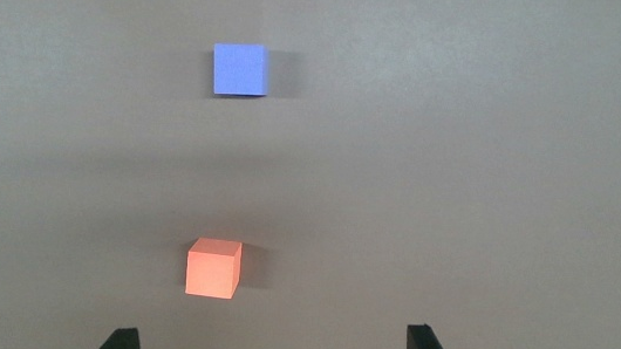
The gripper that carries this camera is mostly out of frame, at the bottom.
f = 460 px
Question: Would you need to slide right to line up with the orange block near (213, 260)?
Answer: No

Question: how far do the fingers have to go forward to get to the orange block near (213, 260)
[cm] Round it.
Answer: 42 centimeters

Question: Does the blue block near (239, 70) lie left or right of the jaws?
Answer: Left

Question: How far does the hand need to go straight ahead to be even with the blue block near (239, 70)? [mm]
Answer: 404 millimeters

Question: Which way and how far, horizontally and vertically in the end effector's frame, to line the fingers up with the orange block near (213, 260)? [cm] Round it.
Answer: Left by 10 centimeters, then down by 11 centimeters

